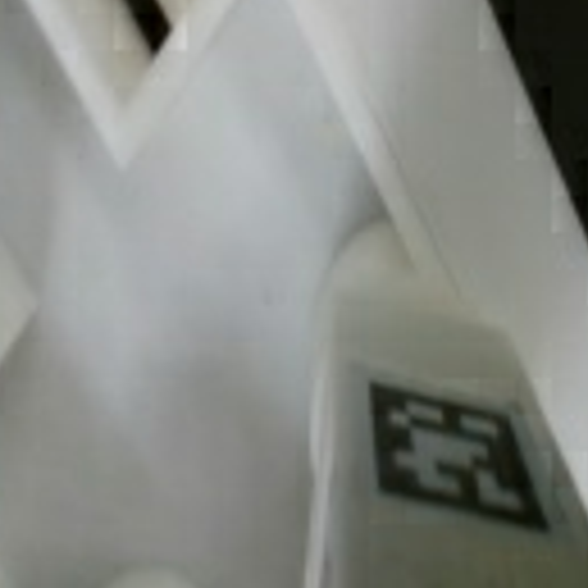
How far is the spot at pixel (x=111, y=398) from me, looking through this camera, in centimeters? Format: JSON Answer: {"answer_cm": 15.7}
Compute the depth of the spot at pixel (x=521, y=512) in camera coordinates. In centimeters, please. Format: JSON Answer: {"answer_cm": 8.1}
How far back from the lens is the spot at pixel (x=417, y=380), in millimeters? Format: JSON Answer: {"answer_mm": 103}
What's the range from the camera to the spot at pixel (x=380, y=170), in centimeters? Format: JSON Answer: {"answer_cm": 12.0}
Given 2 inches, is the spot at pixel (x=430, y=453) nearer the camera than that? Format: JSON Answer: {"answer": false}
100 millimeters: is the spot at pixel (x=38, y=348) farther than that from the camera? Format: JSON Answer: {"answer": true}
